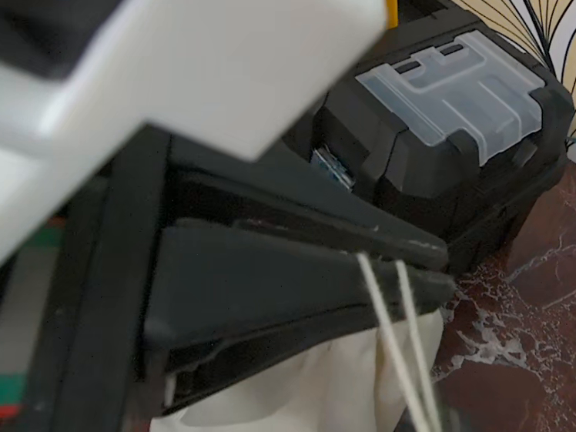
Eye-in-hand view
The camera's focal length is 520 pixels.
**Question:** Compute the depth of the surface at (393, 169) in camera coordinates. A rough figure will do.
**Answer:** 33 cm

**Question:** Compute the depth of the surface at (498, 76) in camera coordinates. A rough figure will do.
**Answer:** 37 cm

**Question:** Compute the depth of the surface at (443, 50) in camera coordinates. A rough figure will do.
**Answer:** 39 cm

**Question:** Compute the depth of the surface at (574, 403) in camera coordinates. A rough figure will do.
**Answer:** 40 cm

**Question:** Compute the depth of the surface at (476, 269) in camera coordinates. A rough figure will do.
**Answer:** 48 cm

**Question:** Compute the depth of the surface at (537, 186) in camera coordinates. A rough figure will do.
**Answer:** 40 cm

